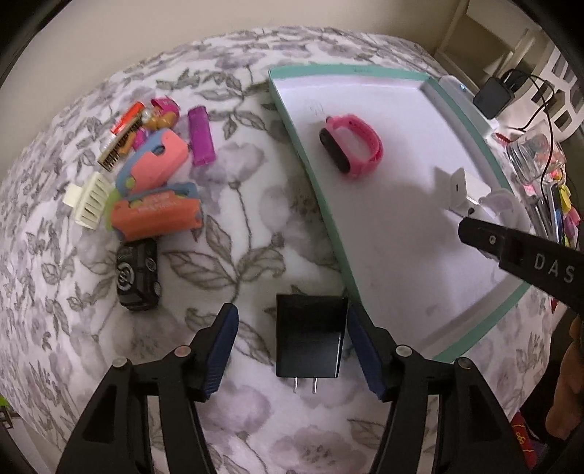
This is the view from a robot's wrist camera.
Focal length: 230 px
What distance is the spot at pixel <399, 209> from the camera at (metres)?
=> 0.166 metres
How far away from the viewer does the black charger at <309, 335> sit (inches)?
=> 4.7 inches
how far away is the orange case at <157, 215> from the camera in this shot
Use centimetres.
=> 12.9 centimetres
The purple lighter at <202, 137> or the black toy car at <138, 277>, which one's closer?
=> the black toy car
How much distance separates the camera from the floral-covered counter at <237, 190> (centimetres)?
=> 17.0 centimetres
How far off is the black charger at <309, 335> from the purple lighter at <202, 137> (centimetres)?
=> 18.3 centimetres
